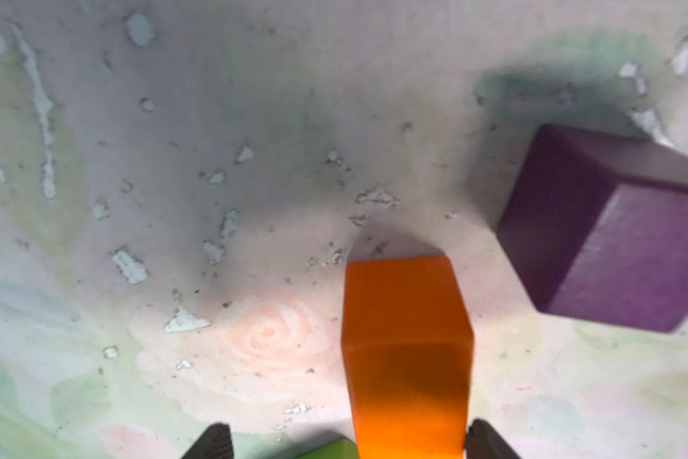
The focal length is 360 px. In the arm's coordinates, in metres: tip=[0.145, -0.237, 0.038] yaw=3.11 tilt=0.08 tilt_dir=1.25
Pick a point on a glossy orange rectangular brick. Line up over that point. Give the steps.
Glossy orange rectangular brick: at (403, 380)
Where the gripper would land: (351, 416)
Gap right in the image ≈ 0.011 m
Gap up in the image ≈ 0.019 m
Image right, in the arm's axes = (cos(yaw), sin(yaw)) = (cos(3.11), sin(3.11)) = (-1.000, 0.032)
Image up, in the arm's axes = (-sin(yaw), cos(yaw)) = (-0.032, -1.000)
Move = gap right · image right + gap up · image up = 0.011 · (-1.000, 0.032) + 0.019 · (-0.032, -1.000) = (-0.012, -0.019) m
New position = tip + move = (0.145, -0.237) + (-0.012, -0.019) = (0.133, -0.256) m
Length of the move = √((-0.012)² + (-0.019)²) = 0.022 m
Lined up already (within 0.02 m)? 0.022 ≥ 0.02, so no
